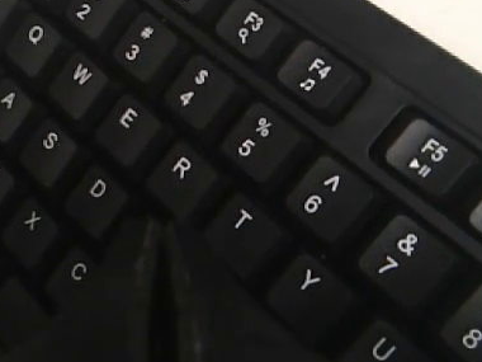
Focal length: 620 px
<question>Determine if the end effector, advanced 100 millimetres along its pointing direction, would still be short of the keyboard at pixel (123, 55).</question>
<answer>no</answer>
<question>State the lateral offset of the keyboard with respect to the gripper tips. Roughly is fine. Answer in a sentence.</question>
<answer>With respect to the gripper tips, the lateral displacement of the keyboard is 8 millimetres left.</answer>
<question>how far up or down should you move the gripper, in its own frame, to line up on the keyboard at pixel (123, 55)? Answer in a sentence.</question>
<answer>The gripper's vertical error to the keyboard at pixel (123, 55), expressed in its own frame, is 33 millimetres up.</answer>
